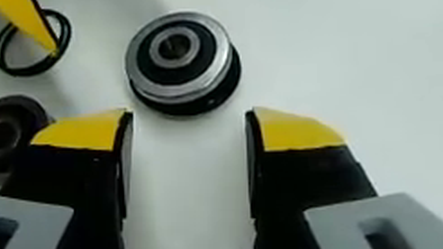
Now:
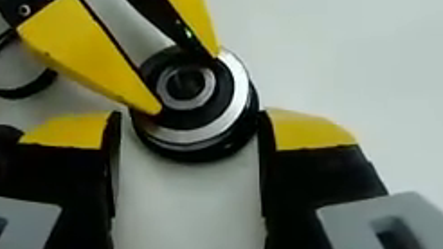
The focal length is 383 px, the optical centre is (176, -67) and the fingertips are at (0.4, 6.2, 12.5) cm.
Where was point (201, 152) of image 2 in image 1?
[186, 105]
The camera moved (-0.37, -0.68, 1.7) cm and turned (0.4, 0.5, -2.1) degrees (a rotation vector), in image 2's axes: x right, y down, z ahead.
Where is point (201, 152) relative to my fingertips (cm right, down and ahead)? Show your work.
Same point in image 1: (186, 105)
Lens distortion: too large to triangulate
Estimated depth ≈ 10.8 cm
Right of the camera ≈ 0.8 cm
Down from the camera ≈ 7.0 cm
From the fingertips = (right, down, depth) − fingertips = (0.8, 7.0, 10.8) − (0.4, 6.2, 12.5) = (0.4, 0.8, -1.7) cm
Between the fingers? yes
